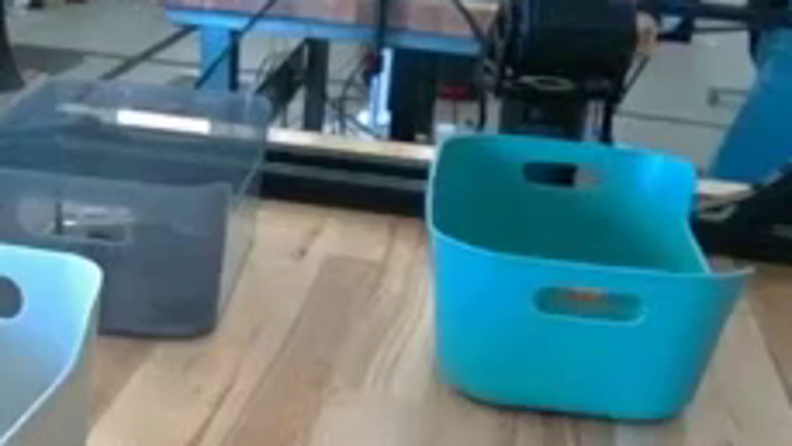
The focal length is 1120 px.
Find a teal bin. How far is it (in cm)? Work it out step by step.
Position in the image: (603, 285)
Opposite edges: (435, 263), (737, 296)
Size in pixels = sqrt((737 - 435)**2 + (296 - 263)**2) = 304 px
True size ~ 12.9 cm
Depth = focal length * true size / size in pixels = 1120 * 12.9 / 304 = 47.5 cm
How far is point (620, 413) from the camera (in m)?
0.51
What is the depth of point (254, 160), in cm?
62.4
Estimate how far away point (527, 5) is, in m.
0.67
